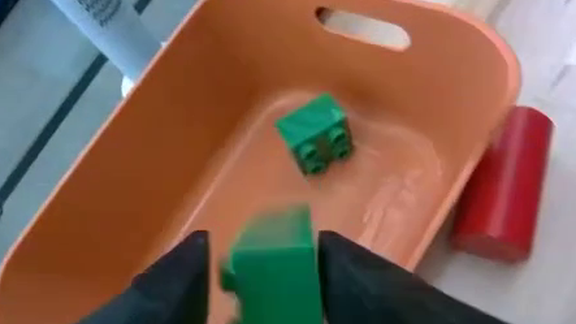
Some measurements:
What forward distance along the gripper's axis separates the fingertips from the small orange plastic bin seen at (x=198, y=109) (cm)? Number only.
13.5
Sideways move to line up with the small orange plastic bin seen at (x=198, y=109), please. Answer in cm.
left 2.7
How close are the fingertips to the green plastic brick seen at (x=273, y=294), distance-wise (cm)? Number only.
1.7
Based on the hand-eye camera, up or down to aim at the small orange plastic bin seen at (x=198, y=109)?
up
